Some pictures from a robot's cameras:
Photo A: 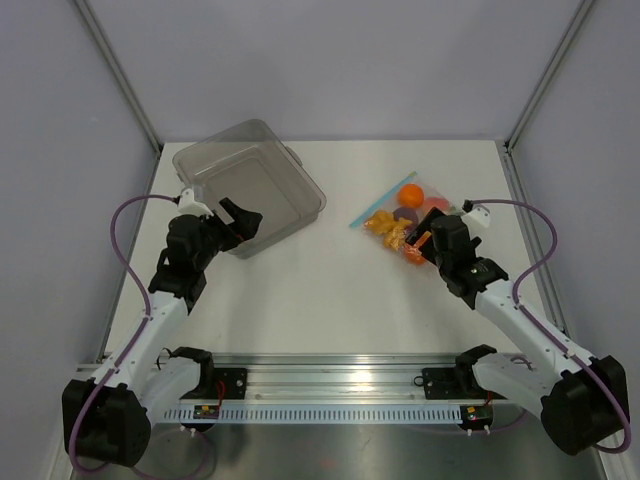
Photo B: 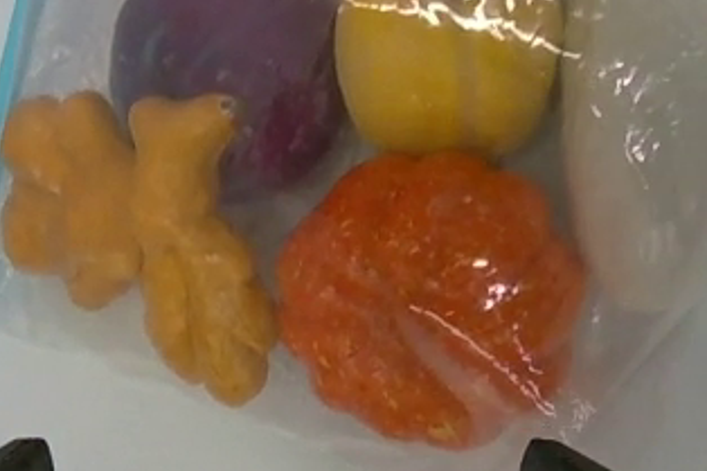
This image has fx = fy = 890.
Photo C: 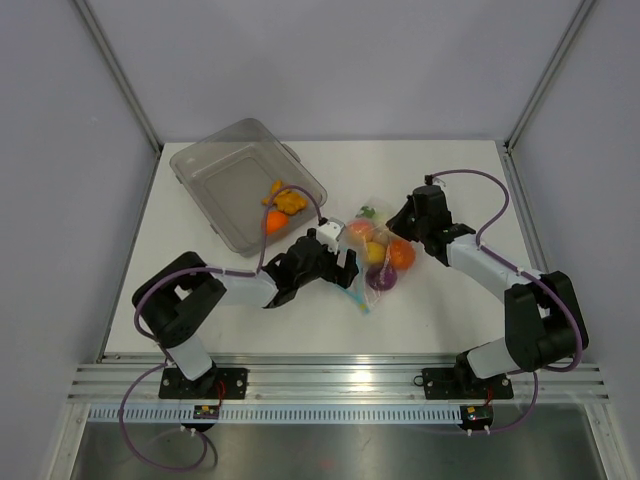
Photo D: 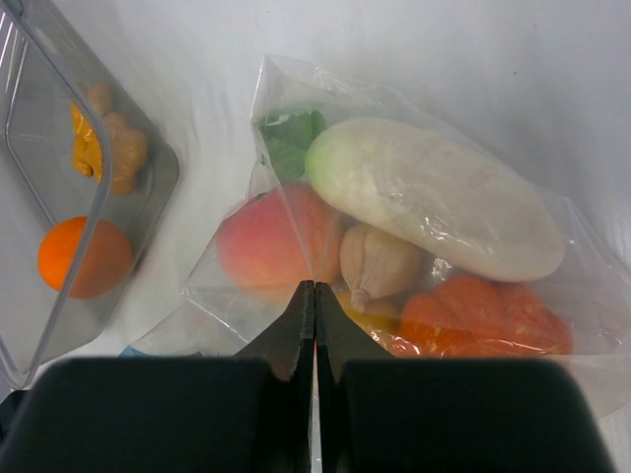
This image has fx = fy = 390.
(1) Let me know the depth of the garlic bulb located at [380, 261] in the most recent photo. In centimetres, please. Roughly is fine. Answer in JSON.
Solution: {"answer_cm": 19}
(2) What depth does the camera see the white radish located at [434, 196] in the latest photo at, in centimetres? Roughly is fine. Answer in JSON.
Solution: {"answer_cm": 18}
